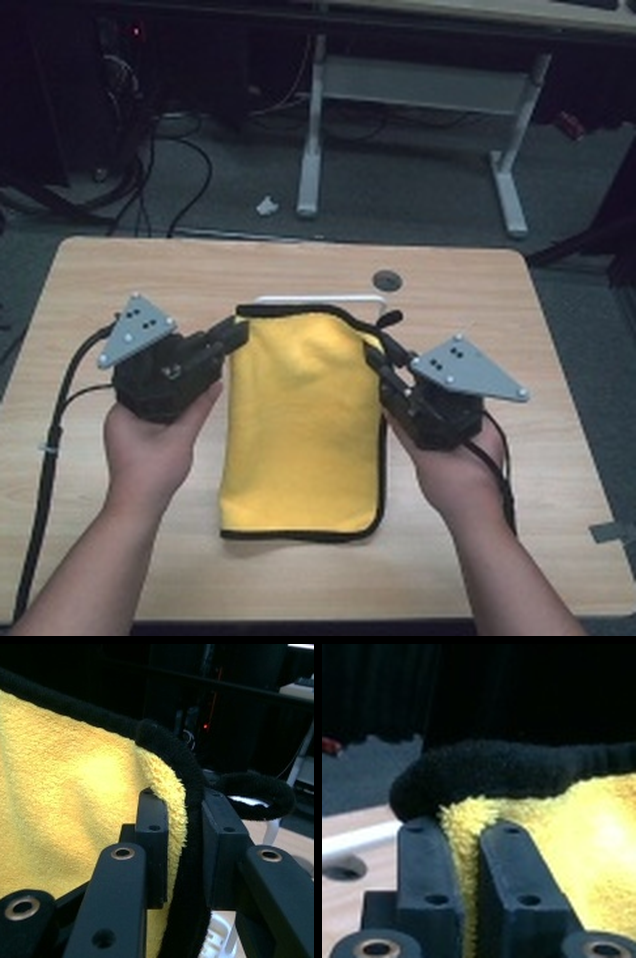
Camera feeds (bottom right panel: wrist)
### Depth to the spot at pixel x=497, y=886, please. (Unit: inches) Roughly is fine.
3 inches.

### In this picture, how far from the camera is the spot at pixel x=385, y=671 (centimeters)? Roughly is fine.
252 centimeters.

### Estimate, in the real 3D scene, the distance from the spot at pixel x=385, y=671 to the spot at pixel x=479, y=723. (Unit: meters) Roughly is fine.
1.01 meters.

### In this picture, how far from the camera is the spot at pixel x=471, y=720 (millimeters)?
1686 millimeters.

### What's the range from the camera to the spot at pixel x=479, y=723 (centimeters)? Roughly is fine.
167 centimeters.

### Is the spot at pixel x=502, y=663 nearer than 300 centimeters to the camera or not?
Yes.

